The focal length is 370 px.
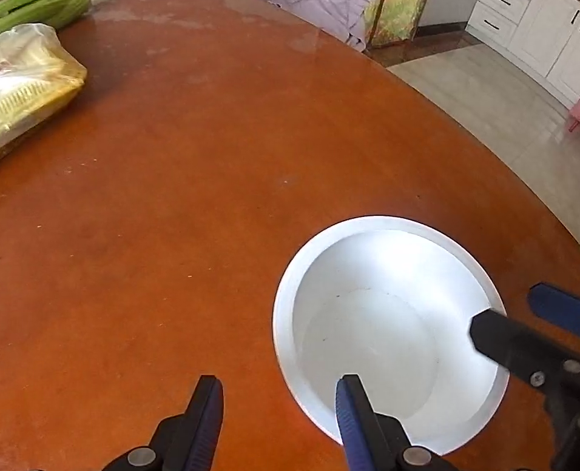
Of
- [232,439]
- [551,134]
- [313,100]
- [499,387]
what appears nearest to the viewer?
[499,387]

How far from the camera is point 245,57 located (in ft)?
1.113

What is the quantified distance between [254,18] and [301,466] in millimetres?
453

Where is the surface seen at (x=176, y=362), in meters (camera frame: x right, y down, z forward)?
(-0.058, 0.064, 0.175)

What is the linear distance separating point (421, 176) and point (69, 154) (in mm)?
270

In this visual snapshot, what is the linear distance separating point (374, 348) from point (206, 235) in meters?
0.116

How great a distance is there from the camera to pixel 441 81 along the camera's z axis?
6.033ft

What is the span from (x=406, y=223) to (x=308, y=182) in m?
0.096

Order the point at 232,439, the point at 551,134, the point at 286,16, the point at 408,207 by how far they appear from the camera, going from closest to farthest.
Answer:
the point at 232,439
the point at 408,207
the point at 286,16
the point at 551,134

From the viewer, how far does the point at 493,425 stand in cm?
17.1

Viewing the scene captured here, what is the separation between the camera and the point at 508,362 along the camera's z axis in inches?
4.55

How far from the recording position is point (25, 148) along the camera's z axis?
0.821ft

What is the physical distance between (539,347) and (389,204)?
0.156 meters

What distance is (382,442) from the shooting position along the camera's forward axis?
77mm

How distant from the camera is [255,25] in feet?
1.276

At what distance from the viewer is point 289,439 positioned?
160 millimetres

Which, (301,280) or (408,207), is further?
(408,207)

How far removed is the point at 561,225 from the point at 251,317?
0.282 metres

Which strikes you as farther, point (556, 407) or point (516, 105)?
point (516, 105)

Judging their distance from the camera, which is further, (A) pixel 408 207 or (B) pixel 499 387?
(A) pixel 408 207

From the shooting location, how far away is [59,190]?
9.01 inches

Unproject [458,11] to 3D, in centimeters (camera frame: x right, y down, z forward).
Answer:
(120.8, -168.2, 216.6)

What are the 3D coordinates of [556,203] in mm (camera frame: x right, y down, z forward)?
(1259, -202, 1443)
